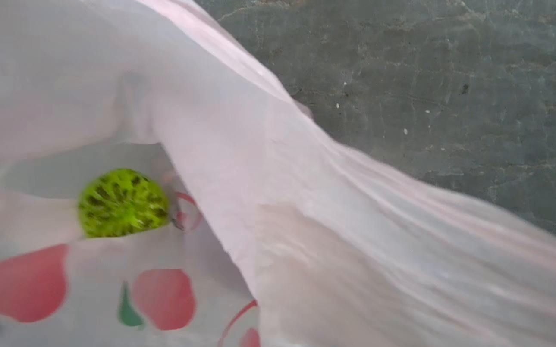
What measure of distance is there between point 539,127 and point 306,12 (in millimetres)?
264

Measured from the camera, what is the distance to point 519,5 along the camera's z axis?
0.246 meters

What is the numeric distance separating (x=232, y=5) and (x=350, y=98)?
21.4 centimetres

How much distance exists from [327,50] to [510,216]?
0.763 ft

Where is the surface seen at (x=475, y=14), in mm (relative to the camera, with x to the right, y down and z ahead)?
(194, -147, 260)

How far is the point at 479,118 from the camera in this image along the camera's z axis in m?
0.237

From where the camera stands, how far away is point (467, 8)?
265 mm

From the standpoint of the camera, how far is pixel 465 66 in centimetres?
25.3

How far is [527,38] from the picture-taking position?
0.236 m

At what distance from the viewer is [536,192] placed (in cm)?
20.8

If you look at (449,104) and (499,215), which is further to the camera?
(449,104)

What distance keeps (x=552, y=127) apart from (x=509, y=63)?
66mm

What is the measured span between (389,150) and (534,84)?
0.135 m

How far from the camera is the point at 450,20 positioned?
26.8 centimetres

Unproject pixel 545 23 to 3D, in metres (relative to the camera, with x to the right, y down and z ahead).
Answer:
(0.244, -0.128, 0.233)

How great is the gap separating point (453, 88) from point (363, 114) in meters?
0.086

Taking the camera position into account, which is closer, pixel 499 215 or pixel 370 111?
pixel 499 215

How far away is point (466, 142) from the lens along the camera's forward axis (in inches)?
9.32

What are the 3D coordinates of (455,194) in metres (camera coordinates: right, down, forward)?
(0.153, 0.017, 0.231)

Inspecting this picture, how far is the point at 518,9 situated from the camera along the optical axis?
245 mm
